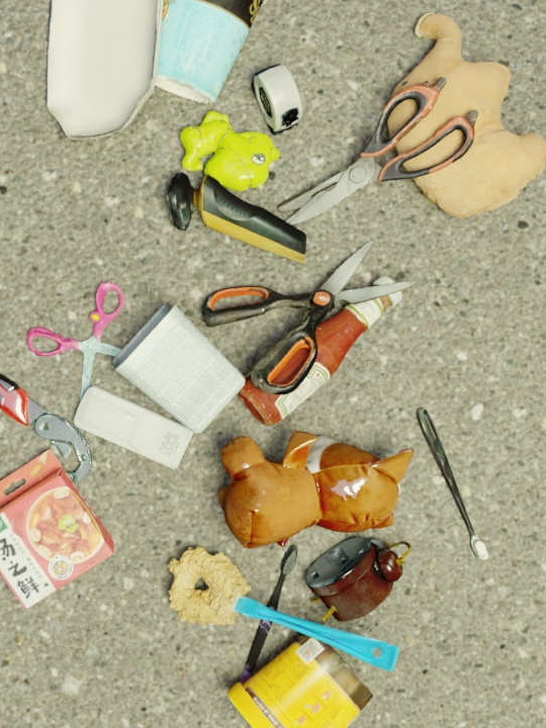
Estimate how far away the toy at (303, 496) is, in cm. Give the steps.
Opposite edges: (218, 492), (405, 474)
True span parallel to the image plane ~ 19.8 cm
Apparent span = sqrt((405 - 218)**2 + (492 - 474)**2) = 188 px
Focal length ~ 930 px
Distance from the camera = focal length * true span / apparent span = 930 * 19.8 / 188 = 97.9 cm
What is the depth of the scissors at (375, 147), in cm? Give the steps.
Opposite edges: (278, 209), (475, 110)
True span parallel to the image plane ~ 23.2 cm
Apparent span = sqrt((475 - 278)**2 + (209 - 110)**2) = 220 px
Distance from the camera = focal length * true span / apparent span = 930 * 23.2 / 220 = 98.1 cm
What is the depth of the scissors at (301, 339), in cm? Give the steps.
Opposite edges: (275, 394), (404, 282)
True span parallel to the image plane ~ 18.0 cm
Apparent span = sqrt((404 - 275)**2 + (394 - 282)**2) = 171 px
Distance from the camera = focal length * true span / apparent span = 930 * 18.0 / 171 = 97.9 cm
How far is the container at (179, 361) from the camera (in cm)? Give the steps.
Opposite edges: (138, 330), (224, 408)
True span parallel to the image plane ~ 12.1 cm
Apparent span = sqrt((224 - 138)**2 + (408 - 330)**2) = 116 px
Distance from the camera = focal length * true span / apparent span = 930 * 12.1 / 116 = 97.0 cm
